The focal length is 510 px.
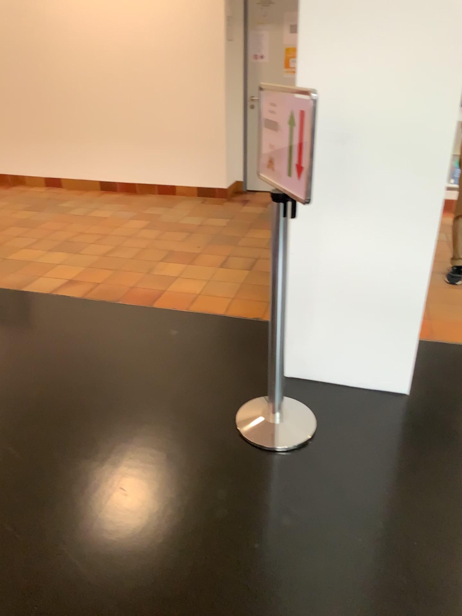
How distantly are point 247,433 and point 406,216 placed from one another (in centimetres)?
112

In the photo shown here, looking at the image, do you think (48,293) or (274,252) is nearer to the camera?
(274,252)

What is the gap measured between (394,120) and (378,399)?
4.09ft

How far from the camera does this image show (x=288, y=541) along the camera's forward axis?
1705 millimetres

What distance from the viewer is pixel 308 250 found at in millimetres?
2258

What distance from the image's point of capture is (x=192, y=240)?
14.5 feet

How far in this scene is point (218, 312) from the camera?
3.21m

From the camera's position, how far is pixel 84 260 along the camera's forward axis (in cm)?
405

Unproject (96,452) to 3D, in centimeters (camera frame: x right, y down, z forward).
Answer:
(-55, 62, 210)

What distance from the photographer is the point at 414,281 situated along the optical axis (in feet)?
7.15

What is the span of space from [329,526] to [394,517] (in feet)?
0.79

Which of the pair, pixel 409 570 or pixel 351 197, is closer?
pixel 409 570

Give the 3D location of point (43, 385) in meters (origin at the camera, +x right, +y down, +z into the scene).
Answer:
(-0.92, 0.41, 2.52)

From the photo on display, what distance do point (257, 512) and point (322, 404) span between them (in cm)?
70

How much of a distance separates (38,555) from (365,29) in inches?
84.0

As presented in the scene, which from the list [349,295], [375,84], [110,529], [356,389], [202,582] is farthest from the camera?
[356,389]

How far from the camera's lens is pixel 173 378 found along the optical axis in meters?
2.58

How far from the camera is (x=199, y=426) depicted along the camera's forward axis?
2250 millimetres

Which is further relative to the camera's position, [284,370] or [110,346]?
[110,346]

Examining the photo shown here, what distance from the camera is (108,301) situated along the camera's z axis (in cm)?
339

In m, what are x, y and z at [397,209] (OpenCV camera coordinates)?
(0.68, -0.38, 2.08)

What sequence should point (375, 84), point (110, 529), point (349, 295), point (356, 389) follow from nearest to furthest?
point (110, 529), point (375, 84), point (349, 295), point (356, 389)

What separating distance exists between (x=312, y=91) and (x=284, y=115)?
0.36 metres
